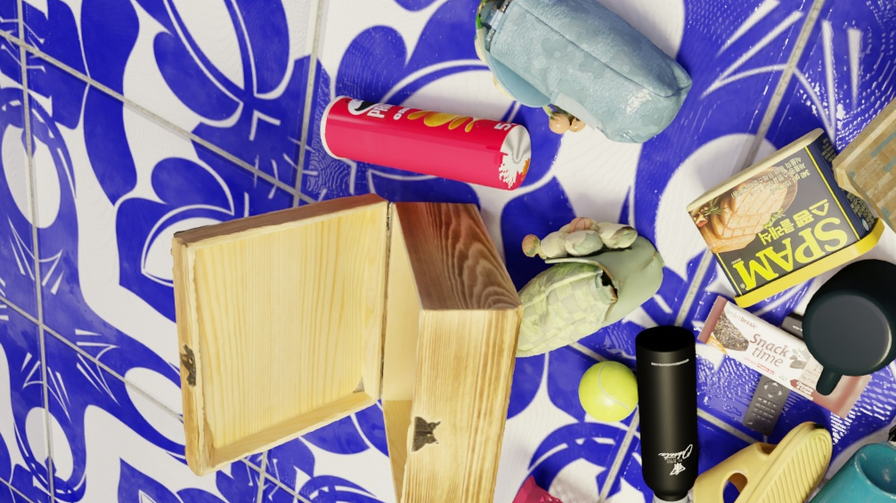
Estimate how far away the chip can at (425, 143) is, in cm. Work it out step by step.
Edges: (320, 124), (530, 160)
Physical span across the line of sight ≈ 22.4 cm
Apparent span = √((530 − 320)² + (160 − 124)²) = 213 px
Focal length ≈ 820 px
Depth = focal length × physical span / apparent span = 820 × 22.4 / 213 = 86.2 cm
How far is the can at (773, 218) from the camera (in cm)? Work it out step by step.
Edges: (736, 301), (880, 219)
Physical span across the line of sight ≈ 14.6 cm
Apparent span = √((880 − 736)² + (301 − 219)²) = 166 px
Depth = focal length × physical span / apparent span = 820 × 14.6 / 166 = 72.1 cm
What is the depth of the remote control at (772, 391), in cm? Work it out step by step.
Edges: (801, 316), (755, 431)
Physical span across the line of sight ≈ 12.3 cm
Apparent span = √((801 − 755)² + (431 − 316)²) = 124 px
Depth = focal length × physical span / apparent span = 820 × 12.3 / 124 = 81.3 cm
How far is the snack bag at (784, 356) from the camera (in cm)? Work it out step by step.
Edges: (708, 317), (858, 398)
Physical span across the line of sight ≈ 16.4 cm
Apparent span = √((858 − 708)² + (398 − 317)²) = 170 px
Depth = focal length × physical span / apparent span = 820 × 16.4 / 170 = 79.1 cm
